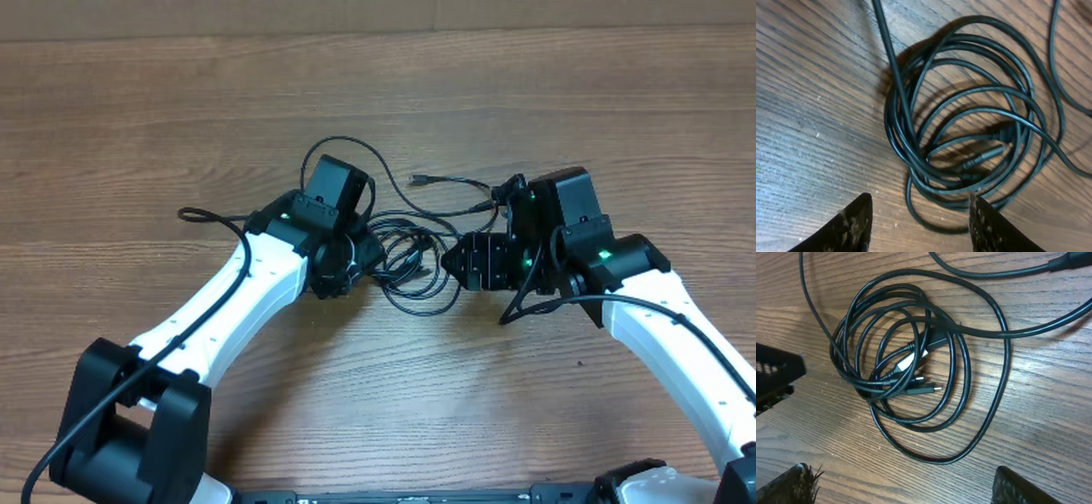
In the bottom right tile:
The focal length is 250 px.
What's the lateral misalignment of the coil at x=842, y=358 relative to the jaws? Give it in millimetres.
67 left
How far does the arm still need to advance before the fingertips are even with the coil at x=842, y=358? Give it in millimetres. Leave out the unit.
171
